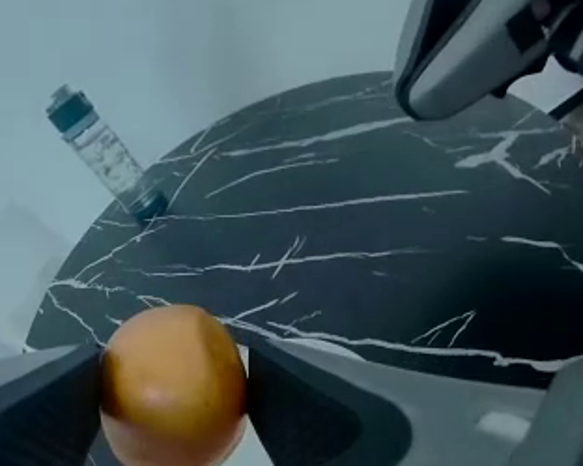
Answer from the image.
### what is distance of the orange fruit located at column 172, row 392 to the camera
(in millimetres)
approximately 76 millimetres

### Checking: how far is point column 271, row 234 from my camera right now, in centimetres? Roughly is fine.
approximately 33 centimetres

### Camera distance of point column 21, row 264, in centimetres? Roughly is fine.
approximately 72 centimetres

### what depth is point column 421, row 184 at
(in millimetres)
approximately 307 millimetres

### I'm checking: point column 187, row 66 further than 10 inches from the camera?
yes

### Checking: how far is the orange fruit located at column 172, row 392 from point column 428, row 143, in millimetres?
approximately 365 millimetres

